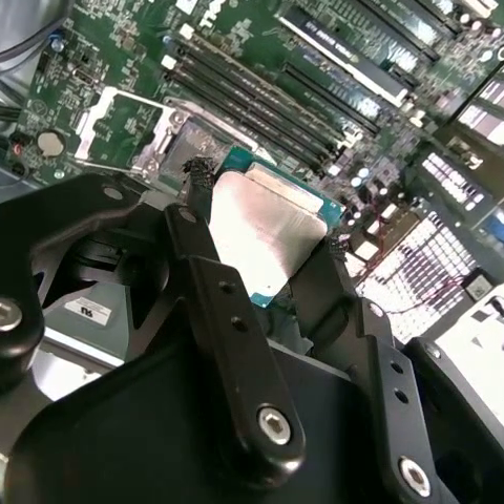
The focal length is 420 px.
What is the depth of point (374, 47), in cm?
29.4
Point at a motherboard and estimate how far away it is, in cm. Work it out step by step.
Position in the image: (328, 91)
Edges: (22, 114), (457, 114)
Size in pixels = 457 − 22 = 435 px
Physical size ≈ 33.9 cm
Depth = focal length × physical size / size in pixels = 420 × 33.9 / 435 = 32.7 cm
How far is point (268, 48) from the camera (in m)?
0.297
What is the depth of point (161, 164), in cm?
34.3
